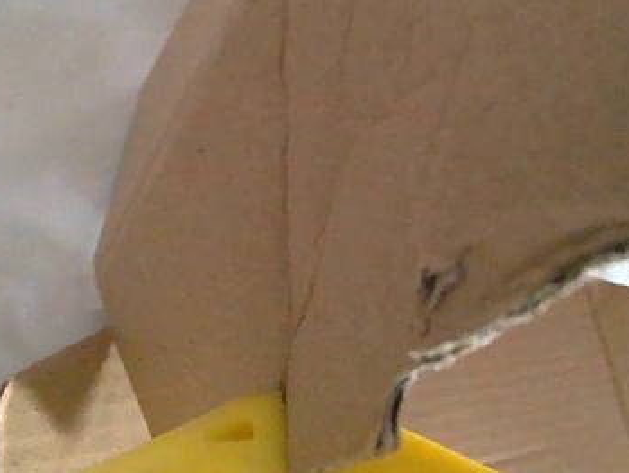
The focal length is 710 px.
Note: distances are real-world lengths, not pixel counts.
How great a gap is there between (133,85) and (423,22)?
0.118 meters

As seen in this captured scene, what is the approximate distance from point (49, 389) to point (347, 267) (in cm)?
8.6

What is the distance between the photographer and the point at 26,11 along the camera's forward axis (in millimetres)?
154

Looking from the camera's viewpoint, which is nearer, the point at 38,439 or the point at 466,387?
the point at 38,439

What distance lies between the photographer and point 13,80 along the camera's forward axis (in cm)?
14.7

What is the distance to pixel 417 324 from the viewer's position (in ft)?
0.201

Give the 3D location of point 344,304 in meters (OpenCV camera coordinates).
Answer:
(0.003, 0.007, 0.071)

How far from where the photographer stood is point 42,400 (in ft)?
0.436

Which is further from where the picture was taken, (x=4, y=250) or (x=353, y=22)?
(x=4, y=250)

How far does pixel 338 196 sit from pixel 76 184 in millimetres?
94

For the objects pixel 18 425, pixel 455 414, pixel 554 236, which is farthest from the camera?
pixel 455 414

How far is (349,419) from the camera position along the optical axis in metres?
0.070

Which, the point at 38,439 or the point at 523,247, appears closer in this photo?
the point at 523,247

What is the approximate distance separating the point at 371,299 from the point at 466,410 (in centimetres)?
12.5

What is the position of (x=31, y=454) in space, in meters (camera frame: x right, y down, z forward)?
(-0.051, 0.039, 0.129)

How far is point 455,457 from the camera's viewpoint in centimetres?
7.6

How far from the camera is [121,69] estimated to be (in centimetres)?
16.5

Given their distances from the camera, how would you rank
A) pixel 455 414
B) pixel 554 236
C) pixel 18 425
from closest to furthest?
1. pixel 554 236
2. pixel 18 425
3. pixel 455 414

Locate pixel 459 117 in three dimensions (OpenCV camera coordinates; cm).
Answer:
(1.2, -1.0, 5.8)

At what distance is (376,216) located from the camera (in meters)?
0.067

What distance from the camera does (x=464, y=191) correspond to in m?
0.058

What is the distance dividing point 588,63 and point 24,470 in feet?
0.390
